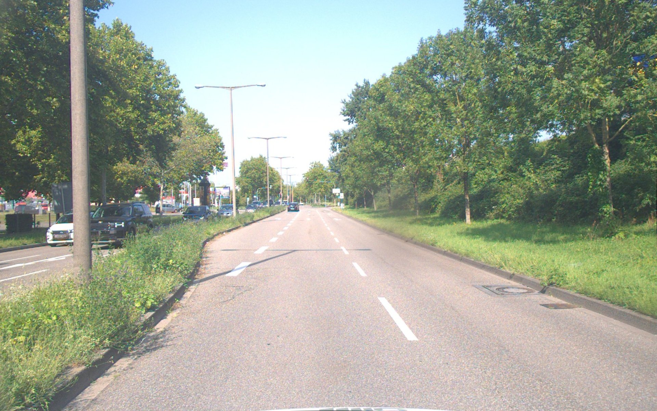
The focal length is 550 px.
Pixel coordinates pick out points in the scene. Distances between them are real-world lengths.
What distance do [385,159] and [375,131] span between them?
141 inches

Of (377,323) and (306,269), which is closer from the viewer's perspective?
(377,323)

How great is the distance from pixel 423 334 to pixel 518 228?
17.3 m

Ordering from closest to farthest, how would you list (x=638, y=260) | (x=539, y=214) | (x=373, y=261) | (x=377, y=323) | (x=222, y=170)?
(x=377, y=323) < (x=638, y=260) < (x=373, y=261) < (x=539, y=214) < (x=222, y=170)

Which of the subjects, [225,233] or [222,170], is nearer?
[225,233]

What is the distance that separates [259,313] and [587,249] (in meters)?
10.0

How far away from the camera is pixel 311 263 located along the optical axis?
14932 mm

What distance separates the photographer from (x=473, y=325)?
722 cm

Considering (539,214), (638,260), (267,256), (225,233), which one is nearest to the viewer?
(638,260)

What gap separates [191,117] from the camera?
224 ft

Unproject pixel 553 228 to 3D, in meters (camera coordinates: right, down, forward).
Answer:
(8.12, 0.92, 20.47)

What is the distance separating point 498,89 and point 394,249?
282 inches

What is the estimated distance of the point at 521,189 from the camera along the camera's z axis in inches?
1117

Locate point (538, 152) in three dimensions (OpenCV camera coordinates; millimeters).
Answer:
(14556, -3359, 39364)

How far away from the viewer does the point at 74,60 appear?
24.0 ft

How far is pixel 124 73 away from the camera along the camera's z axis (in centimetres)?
2686

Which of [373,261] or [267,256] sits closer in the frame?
[373,261]

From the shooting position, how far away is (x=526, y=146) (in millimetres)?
39107

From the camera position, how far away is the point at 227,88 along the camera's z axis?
137 ft

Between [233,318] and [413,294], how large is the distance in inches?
136

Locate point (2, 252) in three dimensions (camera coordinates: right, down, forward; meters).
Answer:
(-13.62, 1.98, 22.74)

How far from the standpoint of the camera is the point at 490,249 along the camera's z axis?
14594 mm

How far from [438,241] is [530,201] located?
8956 mm
